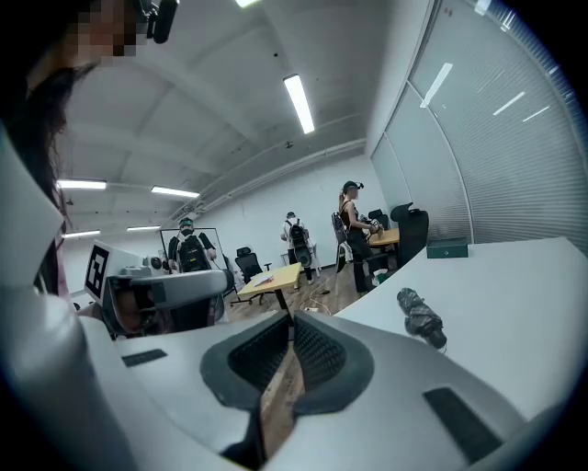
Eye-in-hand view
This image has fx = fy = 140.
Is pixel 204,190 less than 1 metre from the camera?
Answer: No.
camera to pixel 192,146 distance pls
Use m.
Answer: Maybe 2.312 metres.
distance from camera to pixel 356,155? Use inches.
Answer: It's 118.7 inches away.
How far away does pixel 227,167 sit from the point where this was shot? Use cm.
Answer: The depth is 349.7 centimetres.
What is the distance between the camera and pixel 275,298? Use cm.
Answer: I'd estimate 254.8 centimetres.
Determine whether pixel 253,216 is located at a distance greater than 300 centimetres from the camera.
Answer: Yes.
